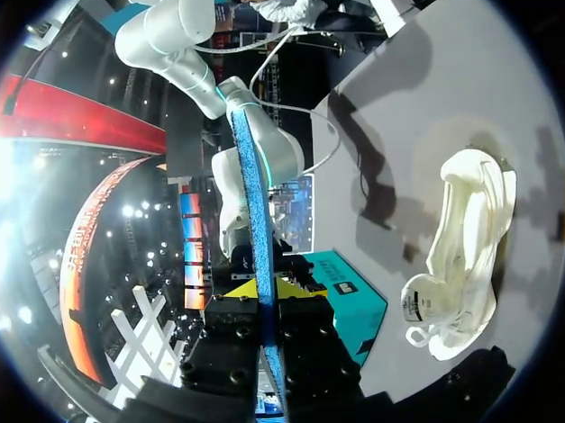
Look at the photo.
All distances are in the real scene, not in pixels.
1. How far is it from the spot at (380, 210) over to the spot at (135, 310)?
approx. 602 cm
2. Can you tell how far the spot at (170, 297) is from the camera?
approx. 537 cm
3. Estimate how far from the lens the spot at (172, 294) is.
approx. 552 cm
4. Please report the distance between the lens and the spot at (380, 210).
approx. 42 cm
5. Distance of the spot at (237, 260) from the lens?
approx. 21 cm
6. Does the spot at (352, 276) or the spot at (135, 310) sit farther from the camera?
the spot at (135, 310)
